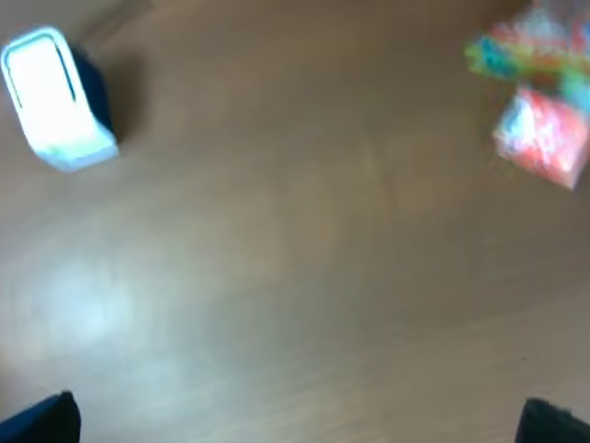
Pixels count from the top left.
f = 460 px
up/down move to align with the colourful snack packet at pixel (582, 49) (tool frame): 68 mm up.
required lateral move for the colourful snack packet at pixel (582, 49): Right.
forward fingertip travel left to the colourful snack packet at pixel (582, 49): 348 mm.
